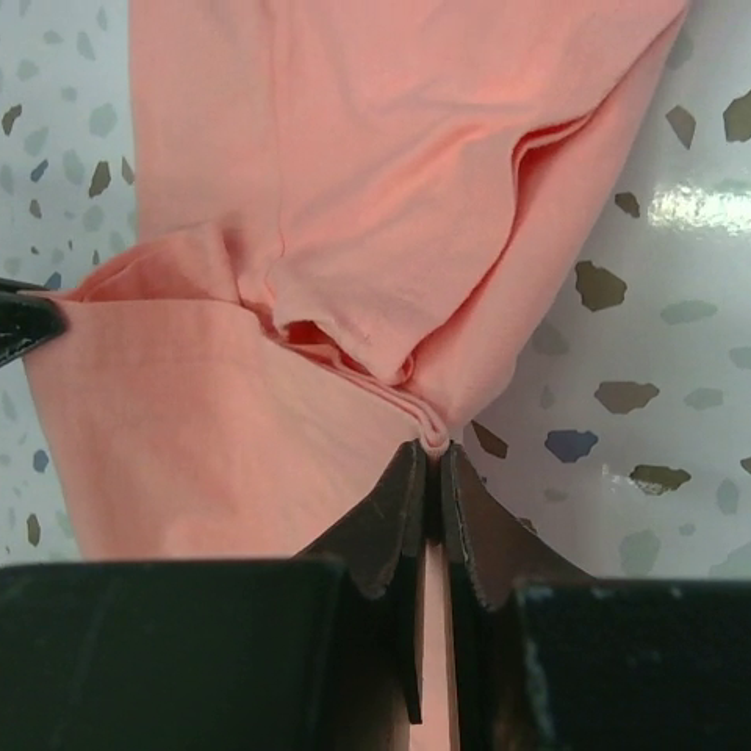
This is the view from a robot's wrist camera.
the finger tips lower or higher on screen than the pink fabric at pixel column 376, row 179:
Lower
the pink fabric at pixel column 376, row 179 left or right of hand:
Left
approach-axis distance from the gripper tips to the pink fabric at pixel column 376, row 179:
11.3 centimetres
